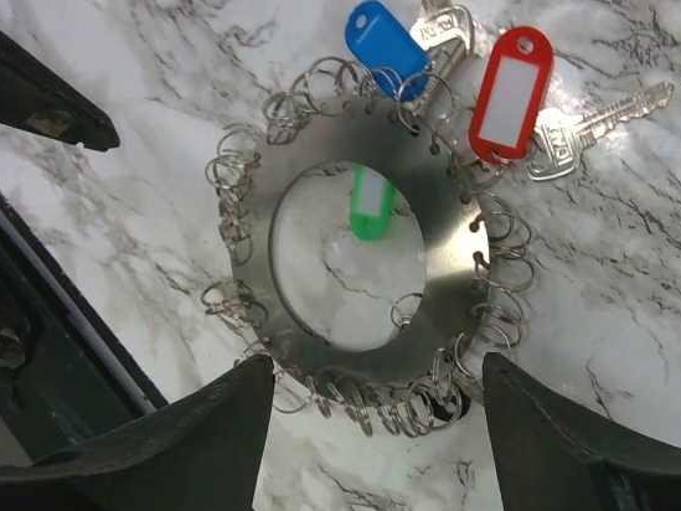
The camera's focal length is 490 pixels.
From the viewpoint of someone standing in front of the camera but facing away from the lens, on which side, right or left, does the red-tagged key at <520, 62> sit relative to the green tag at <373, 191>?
Right
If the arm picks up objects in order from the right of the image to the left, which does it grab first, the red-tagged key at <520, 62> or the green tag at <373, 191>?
The red-tagged key
